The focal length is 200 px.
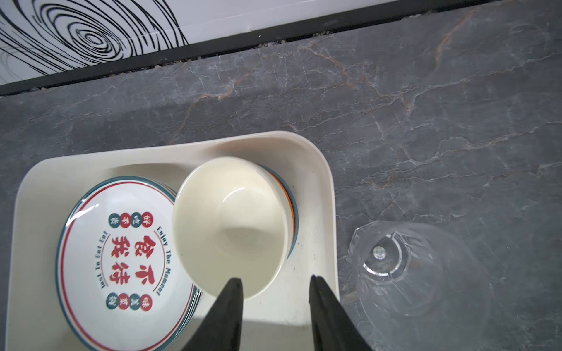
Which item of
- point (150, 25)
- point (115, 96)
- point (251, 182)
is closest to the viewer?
point (251, 182)

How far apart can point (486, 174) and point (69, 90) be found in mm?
609

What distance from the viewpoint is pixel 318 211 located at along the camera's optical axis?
236 mm

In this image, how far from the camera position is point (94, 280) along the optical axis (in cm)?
25.7

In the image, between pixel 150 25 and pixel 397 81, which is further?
pixel 150 25

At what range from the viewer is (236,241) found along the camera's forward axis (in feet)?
0.706

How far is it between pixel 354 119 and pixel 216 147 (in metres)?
0.169

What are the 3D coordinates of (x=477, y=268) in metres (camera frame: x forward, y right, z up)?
(0.206, 0.213, -0.093)

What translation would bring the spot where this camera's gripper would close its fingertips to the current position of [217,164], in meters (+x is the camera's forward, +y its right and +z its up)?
(0.078, -0.049, 0.058)

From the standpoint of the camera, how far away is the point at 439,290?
0.210 metres

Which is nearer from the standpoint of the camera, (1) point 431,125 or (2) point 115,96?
(1) point 431,125

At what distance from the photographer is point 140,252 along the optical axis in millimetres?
250

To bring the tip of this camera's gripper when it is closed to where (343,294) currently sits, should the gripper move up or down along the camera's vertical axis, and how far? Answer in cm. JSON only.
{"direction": "down", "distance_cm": 8.0}

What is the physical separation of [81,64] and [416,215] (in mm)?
578

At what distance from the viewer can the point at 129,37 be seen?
314mm

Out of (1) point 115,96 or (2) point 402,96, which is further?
(1) point 115,96

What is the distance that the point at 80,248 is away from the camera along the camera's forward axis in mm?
258

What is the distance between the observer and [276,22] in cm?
29.0

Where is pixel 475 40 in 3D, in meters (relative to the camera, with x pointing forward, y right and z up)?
(0.227, 0.233, 0.145)

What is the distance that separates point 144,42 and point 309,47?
27.2 cm

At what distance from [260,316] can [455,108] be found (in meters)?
0.323

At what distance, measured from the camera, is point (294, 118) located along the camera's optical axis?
0.258 m

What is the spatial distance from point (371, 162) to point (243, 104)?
0.181 metres

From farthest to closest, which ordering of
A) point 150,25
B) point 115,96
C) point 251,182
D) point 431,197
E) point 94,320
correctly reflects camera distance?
point 115,96
point 150,25
point 94,320
point 431,197
point 251,182

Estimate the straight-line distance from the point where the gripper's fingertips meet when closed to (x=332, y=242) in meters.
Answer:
0.084

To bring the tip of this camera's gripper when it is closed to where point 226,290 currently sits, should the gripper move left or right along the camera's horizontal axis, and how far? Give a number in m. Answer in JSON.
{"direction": "left", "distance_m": 0.019}

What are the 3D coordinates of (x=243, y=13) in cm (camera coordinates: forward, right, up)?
(27.9, -4.5, 21.5)
